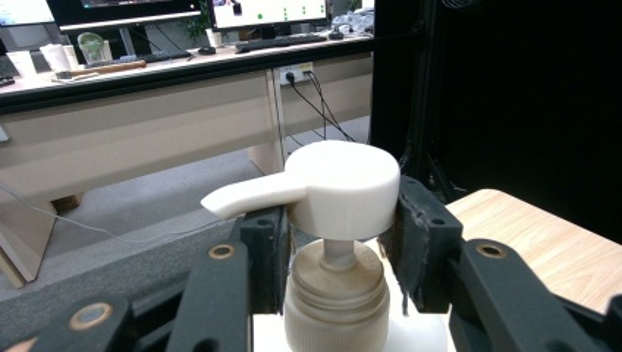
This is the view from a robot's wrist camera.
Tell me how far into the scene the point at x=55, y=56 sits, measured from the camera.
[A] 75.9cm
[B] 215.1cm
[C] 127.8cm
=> C
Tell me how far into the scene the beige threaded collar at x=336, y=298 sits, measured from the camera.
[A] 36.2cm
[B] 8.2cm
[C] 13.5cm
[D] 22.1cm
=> B
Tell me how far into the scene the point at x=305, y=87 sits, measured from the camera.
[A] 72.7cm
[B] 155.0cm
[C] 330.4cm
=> B
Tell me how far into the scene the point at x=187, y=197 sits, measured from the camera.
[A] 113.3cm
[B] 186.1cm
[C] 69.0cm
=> B
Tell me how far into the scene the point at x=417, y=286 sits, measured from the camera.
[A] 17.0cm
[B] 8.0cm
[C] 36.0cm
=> B
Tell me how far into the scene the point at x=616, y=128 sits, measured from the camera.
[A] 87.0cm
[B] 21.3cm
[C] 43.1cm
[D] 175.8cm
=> A
